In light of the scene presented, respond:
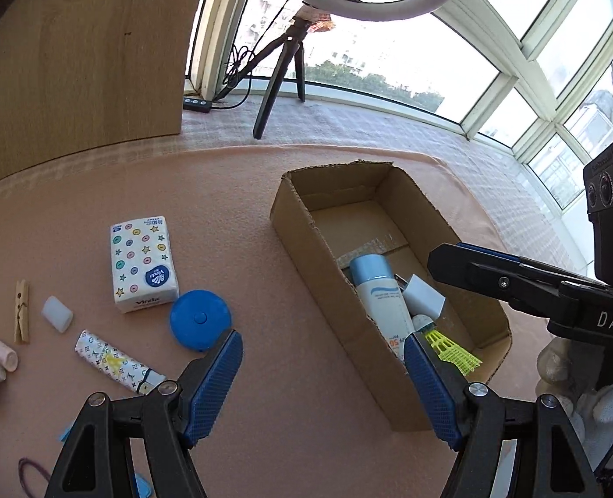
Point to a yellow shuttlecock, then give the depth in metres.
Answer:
[451, 349], 0.206 metres

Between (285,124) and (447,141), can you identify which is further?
(447,141)

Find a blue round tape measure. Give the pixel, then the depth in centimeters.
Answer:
(199, 319), 19.2 centimeters

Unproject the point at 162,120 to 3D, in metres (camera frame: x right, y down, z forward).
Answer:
(-0.197, -0.175, 0.299)

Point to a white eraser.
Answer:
(57, 313)

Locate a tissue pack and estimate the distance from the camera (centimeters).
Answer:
(143, 264), 18.4 centimeters

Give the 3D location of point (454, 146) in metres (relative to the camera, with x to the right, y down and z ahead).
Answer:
(0.449, -0.323, 0.697)

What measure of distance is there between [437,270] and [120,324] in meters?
0.229

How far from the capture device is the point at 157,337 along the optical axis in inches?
7.22

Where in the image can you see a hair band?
[33,477]

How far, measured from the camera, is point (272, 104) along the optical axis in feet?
1.161

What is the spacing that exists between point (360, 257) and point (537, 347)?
395 mm

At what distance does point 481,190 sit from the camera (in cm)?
57.7

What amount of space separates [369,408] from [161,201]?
28.9 centimetres

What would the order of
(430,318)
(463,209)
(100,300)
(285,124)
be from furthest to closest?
(463,209) > (285,124) > (430,318) > (100,300)

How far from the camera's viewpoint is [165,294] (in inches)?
7.35

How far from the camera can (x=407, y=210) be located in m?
0.324

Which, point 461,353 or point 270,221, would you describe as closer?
point 461,353

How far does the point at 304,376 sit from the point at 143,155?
1.036ft

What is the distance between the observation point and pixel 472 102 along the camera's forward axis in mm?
735

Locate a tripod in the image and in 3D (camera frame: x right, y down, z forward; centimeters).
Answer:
[284, 71], at (-3.6, -26.1, 33.4)

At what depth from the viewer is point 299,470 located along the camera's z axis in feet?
0.511

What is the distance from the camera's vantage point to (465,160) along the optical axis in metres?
0.662
